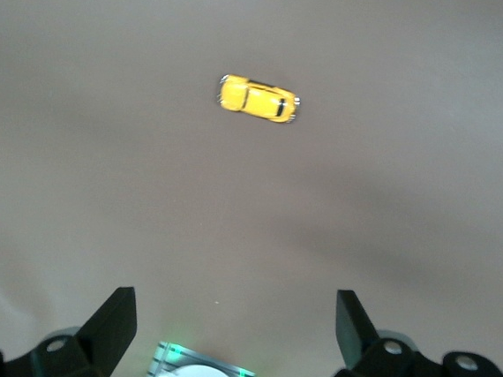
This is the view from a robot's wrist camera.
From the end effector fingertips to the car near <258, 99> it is 339 mm.
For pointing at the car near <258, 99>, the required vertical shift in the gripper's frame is up.
